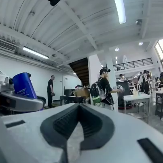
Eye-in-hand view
Q: Which one is more distant from the lens: the spot at <90, 52> or the spot at <51, 28>?
A: The spot at <90, 52>
Q: In this picture, how far from the camera is the spot at <79, 30>? In metres, please.
A: Around 1.49 meters
Q: Depth estimate for the spot at <113, 26>, please. In metres, please.
A: Around 1.27 meters
Q: State how much farther from the camera the spot at <75, 77> is than the spot at <94, 47>. In metres, please.
A: Around 3.75 meters
Q: how far between the spot at <90, 52> and the spot at <94, 47>
In metres, please.
A: Around 0.31 meters
Q: How far apart are the spot at <113, 26> and the spot at <75, 77> in real space, point to point? In metres, please.
A: Around 5.03 meters
Q: Estimate the camera's range to the spot at <73, 79>. In metres, please.
A: Around 5.65 meters
